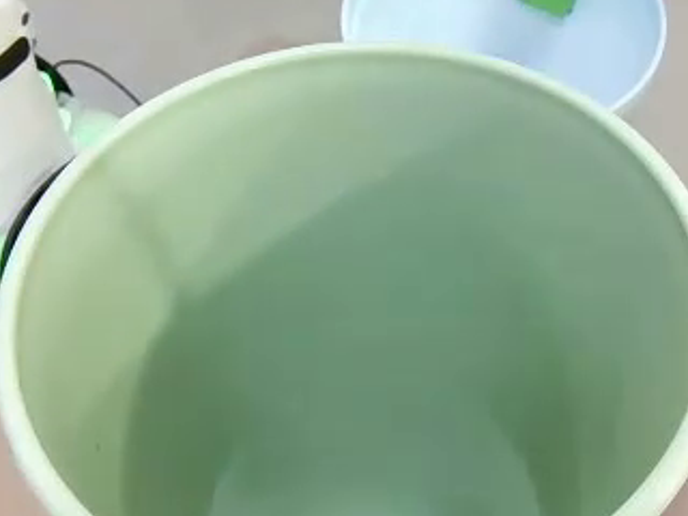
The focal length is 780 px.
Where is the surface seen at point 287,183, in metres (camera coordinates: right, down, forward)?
(-0.009, -0.012, 0.126)

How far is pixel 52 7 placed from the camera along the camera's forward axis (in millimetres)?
2058

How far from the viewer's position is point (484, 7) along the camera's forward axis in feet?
0.959

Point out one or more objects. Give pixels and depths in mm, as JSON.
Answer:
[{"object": "cup", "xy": [353, 381], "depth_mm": 157}]

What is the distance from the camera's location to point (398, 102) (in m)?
0.118

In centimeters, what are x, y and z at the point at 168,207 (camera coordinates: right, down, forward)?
(-2.6, -0.8, 11.5)

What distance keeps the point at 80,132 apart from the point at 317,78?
0.713 meters

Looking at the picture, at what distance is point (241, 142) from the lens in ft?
0.387

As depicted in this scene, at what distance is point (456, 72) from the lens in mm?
111

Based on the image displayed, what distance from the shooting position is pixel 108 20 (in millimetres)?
2037

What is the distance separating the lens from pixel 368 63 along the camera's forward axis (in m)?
0.114

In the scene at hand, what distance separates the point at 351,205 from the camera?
131 mm

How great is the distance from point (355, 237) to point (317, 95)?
0.028m
